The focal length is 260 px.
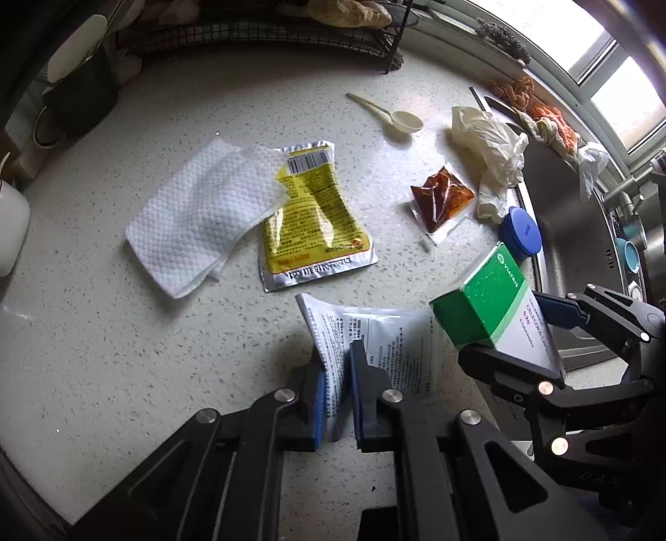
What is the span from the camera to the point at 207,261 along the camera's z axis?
0.120 meters

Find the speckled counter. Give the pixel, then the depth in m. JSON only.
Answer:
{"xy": [125, 354], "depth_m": 0.107}

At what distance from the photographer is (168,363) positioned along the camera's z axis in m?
0.112

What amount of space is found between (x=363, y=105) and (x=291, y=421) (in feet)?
0.805

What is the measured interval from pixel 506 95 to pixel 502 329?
0.452 m

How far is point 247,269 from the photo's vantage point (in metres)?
0.136

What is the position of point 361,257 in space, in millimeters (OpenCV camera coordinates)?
(15, -12, 144)

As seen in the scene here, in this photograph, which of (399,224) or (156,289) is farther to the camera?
(399,224)

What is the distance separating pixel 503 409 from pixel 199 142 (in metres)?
0.261

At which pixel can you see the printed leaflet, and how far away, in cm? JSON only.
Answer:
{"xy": [375, 346], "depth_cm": 12.4}

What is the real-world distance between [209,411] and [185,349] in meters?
0.064

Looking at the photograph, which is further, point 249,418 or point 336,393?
point 336,393

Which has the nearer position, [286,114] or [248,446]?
[248,446]

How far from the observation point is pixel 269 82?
0.613 feet

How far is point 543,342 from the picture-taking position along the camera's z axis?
0.103 m

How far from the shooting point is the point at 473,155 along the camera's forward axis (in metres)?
0.208

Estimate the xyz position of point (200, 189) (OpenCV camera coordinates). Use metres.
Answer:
(-0.082, -0.054, 0.131)

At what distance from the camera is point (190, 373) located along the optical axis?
4.49 inches

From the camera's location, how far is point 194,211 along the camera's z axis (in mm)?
124
